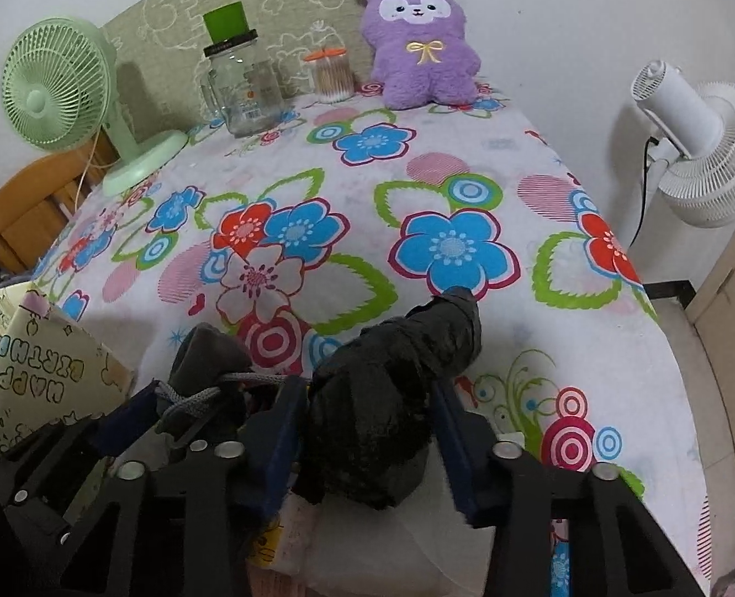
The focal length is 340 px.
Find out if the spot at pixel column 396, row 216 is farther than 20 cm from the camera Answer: Yes
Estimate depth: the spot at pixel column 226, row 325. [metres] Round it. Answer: The depth is 0.20 m.
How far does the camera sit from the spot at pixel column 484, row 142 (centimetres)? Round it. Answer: That's 29 cm.
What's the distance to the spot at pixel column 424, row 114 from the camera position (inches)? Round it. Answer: Looks like 14 in.
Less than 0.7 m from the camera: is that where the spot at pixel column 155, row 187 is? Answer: Yes
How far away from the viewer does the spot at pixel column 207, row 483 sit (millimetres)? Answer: 60 mm or so.
